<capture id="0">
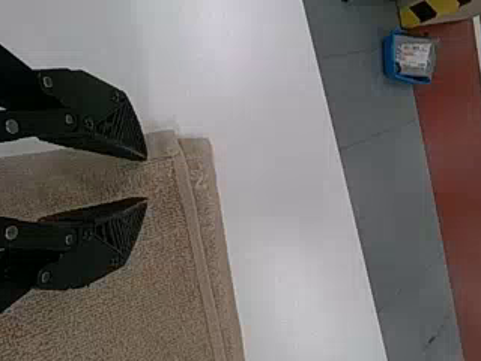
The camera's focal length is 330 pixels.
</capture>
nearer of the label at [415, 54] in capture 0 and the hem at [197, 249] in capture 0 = the hem
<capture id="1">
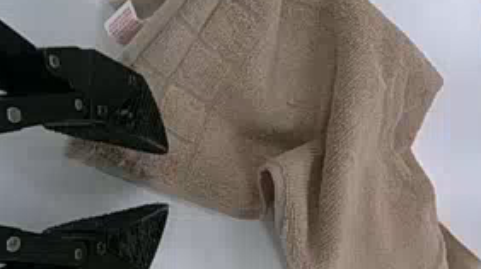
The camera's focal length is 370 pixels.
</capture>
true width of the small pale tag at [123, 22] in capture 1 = 1.9 cm
